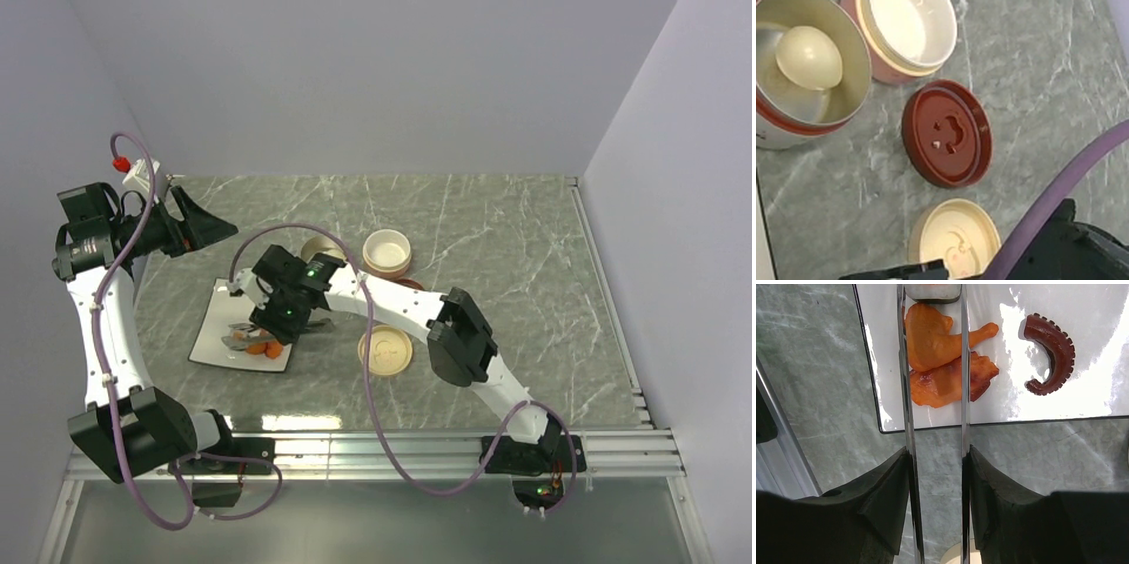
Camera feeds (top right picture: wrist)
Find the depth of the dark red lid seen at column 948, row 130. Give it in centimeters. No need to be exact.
Approximately 59 cm.

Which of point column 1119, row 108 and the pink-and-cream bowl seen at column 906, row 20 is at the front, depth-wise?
the pink-and-cream bowl seen at column 906, row 20

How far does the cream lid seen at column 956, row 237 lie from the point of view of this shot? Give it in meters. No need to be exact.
I'd say 0.57 m.

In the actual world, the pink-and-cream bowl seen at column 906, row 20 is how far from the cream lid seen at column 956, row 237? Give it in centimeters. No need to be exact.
approx 23 cm

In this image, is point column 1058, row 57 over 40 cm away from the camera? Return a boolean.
true

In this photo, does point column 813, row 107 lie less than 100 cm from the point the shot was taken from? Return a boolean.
true

